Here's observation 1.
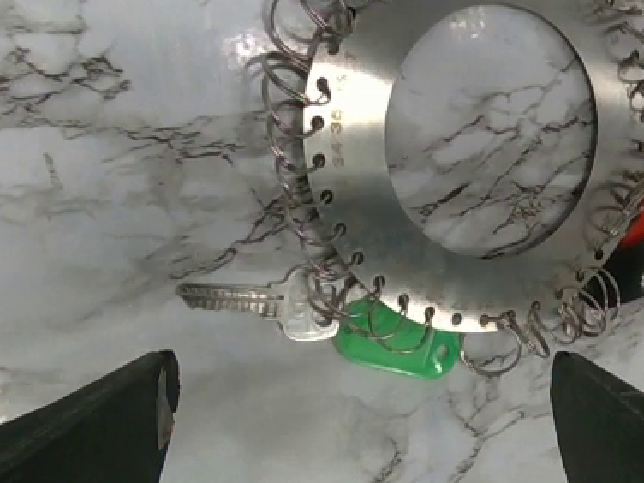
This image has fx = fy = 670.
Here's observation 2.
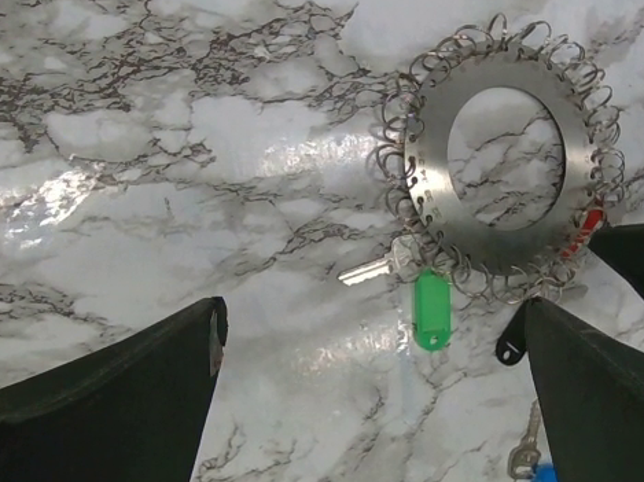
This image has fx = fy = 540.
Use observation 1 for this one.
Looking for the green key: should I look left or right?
right

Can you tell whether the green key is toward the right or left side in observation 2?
right

